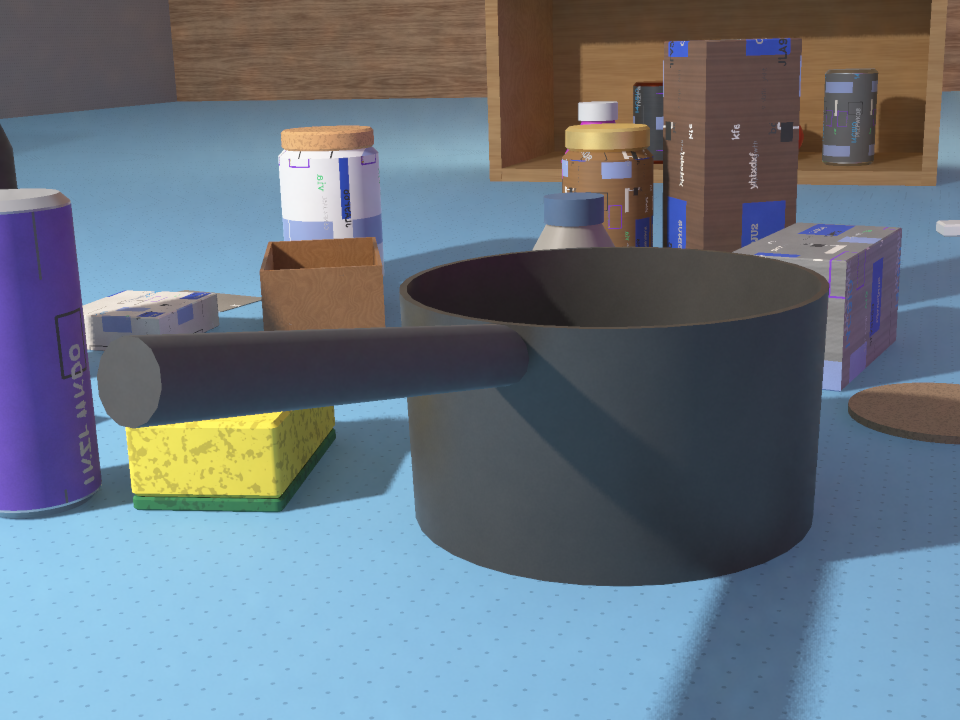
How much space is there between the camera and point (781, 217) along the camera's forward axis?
0.807m

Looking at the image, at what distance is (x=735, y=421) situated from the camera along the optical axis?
437 millimetres

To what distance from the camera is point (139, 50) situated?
14.501 ft

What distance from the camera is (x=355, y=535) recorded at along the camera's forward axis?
0.498m

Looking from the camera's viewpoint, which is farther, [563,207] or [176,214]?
[176,214]

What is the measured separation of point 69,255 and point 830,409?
381 millimetres

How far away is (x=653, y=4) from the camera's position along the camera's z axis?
1845 mm

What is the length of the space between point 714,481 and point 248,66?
4.329m

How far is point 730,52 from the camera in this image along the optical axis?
2.531 ft

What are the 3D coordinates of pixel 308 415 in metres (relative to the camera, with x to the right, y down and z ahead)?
(-0.078, 0.025, 0.566)

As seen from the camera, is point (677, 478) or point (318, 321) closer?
point (677, 478)

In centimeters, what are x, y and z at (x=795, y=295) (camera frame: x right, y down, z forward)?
(13.2, -2.7, 52.1)

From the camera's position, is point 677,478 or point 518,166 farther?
point 518,166

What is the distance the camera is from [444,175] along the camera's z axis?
1.822m

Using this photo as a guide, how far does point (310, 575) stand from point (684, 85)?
468mm

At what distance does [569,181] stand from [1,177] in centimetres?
35.5

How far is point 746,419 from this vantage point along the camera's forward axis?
439 mm

